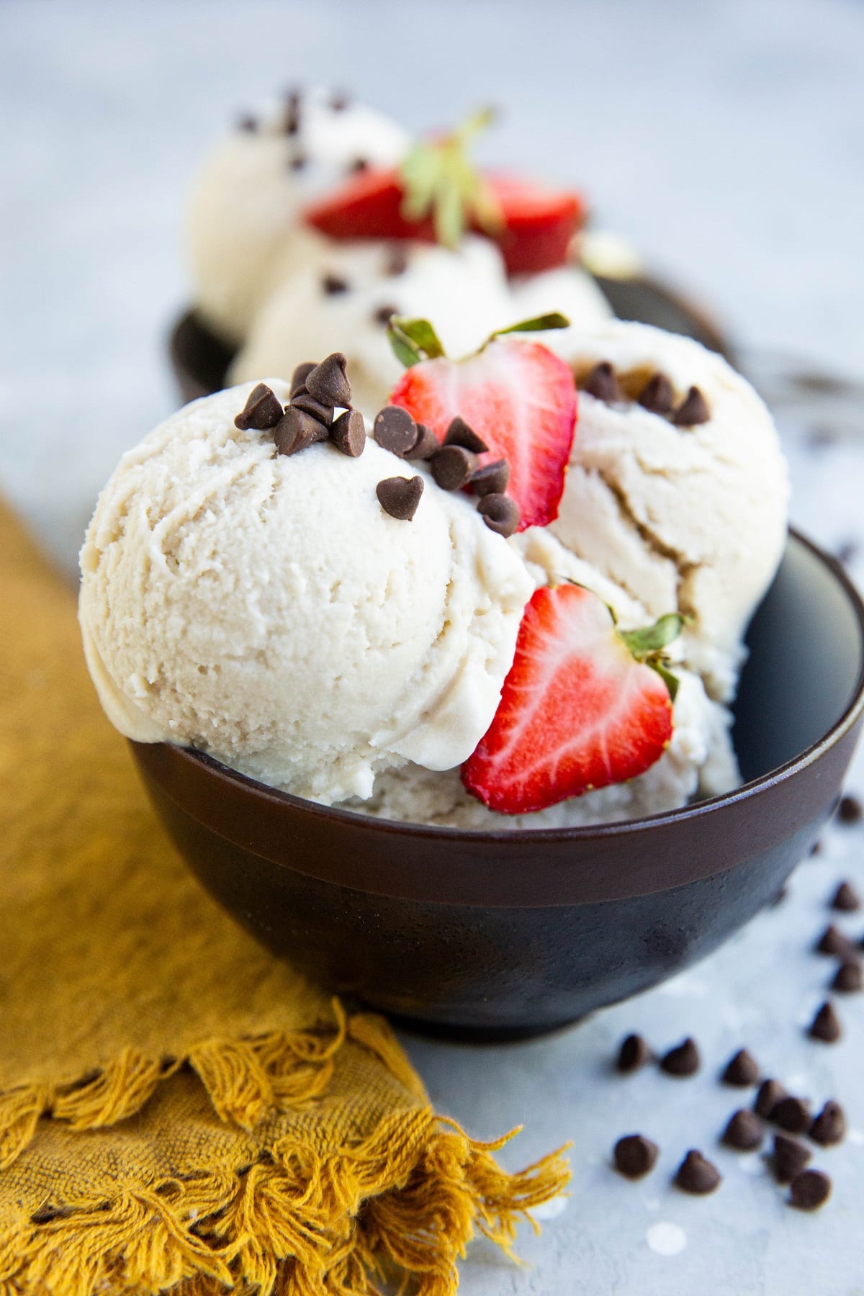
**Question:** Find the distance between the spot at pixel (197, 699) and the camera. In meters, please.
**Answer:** 0.256

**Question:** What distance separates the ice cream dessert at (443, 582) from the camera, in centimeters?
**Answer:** 26.0

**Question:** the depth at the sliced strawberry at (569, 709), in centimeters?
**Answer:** 26.6

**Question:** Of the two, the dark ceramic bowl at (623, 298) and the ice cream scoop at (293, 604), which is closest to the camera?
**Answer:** ice cream scoop

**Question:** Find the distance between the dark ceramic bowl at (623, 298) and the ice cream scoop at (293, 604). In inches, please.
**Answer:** 9.2

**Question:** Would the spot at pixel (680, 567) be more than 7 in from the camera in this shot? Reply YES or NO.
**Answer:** YES

